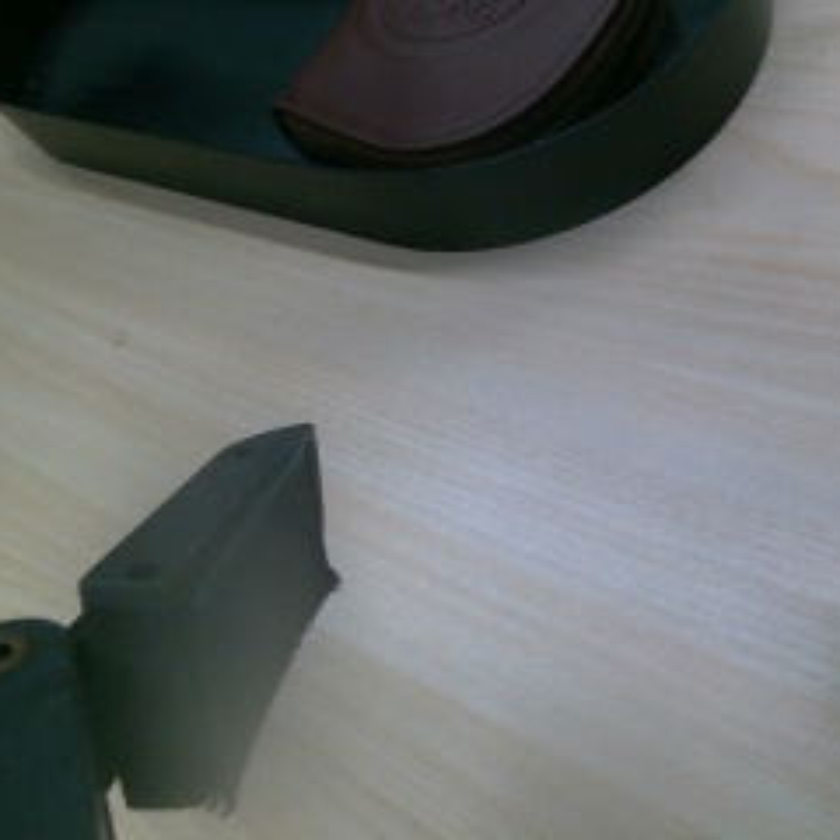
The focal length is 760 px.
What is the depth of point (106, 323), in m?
0.226
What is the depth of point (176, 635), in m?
0.066
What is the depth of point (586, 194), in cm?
18.3
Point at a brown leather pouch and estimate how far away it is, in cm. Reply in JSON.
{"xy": [442, 78], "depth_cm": 18.5}
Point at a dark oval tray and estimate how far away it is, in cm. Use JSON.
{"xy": [138, 82], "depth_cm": 27.9}
